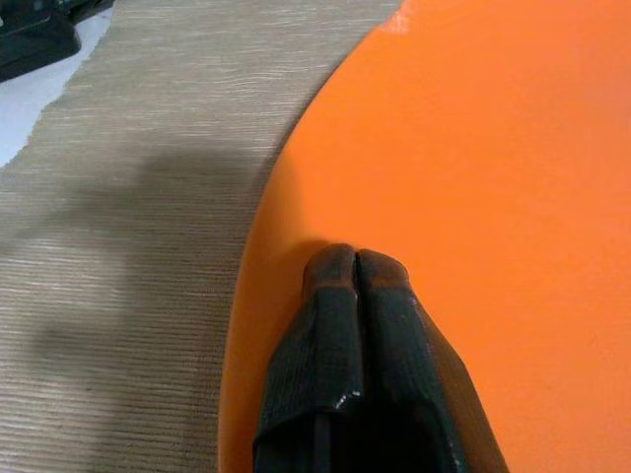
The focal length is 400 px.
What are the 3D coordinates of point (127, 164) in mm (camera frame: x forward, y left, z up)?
(165, 79, 31)

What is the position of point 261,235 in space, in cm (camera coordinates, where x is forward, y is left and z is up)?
(12.1, 1.7, 0.1)

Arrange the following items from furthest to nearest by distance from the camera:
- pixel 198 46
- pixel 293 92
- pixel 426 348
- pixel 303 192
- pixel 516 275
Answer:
pixel 198 46, pixel 293 92, pixel 303 192, pixel 516 275, pixel 426 348

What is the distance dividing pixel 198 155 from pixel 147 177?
0.022m

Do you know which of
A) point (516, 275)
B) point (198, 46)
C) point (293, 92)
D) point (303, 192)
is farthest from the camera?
point (198, 46)

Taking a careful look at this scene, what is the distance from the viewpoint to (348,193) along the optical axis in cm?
12.5

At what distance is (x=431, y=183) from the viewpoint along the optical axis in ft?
0.410

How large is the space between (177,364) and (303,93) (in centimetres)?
12.0

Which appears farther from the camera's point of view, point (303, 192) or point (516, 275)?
point (303, 192)

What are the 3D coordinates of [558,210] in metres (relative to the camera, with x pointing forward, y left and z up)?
(0.118, -0.072, 0.009)

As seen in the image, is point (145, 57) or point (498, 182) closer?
point (498, 182)

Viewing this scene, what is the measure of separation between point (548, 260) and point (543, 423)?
0.143 ft

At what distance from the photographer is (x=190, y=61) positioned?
0.657 feet

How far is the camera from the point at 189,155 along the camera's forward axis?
0.162 m

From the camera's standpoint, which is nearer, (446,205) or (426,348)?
(426,348)

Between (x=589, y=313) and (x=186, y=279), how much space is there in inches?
4.51

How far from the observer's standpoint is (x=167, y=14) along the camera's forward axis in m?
0.230

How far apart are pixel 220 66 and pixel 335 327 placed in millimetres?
171

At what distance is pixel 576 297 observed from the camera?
10.3 centimetres

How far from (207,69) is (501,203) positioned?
0.151 meters

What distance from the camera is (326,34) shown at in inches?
7.68

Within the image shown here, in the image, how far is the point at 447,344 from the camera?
6.8 centimetres

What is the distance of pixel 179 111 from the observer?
0.588 feet
